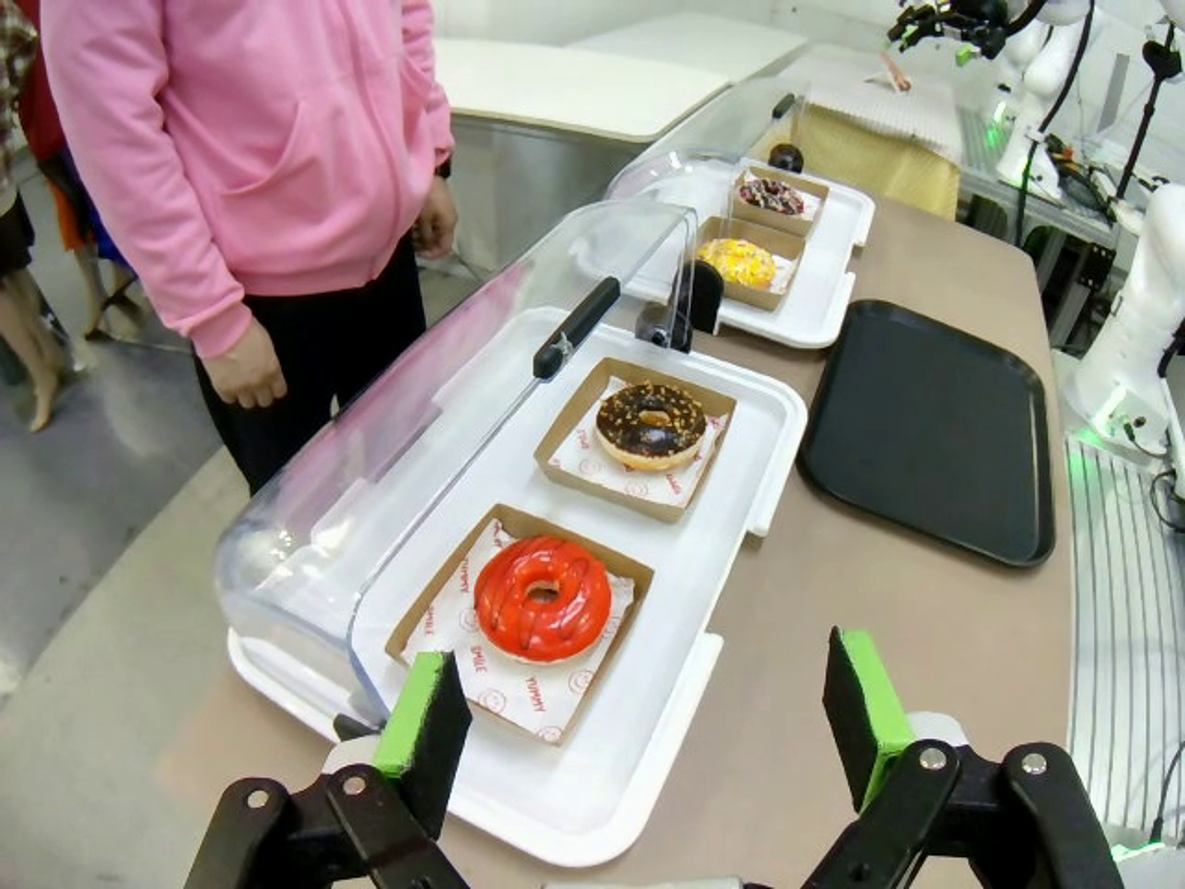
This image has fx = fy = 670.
Which way does the black tray located at (928, 434) travel if it's shoved inward, toward the photo's middle, right or left?
a. right b. left

b

For someone being photographed and looking back at this camera, is the black tray located at (928, 434) on their right or left?
a. right b. left

b

